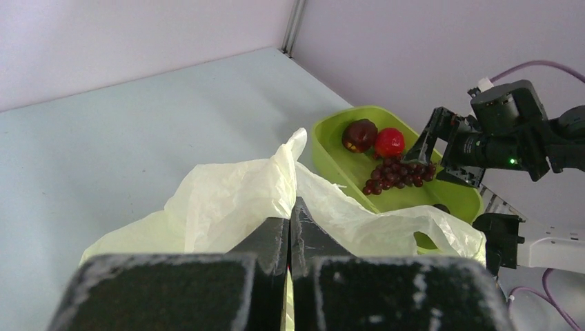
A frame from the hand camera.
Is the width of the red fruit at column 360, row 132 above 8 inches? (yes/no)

no

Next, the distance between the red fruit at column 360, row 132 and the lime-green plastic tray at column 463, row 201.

about 10.8 inches

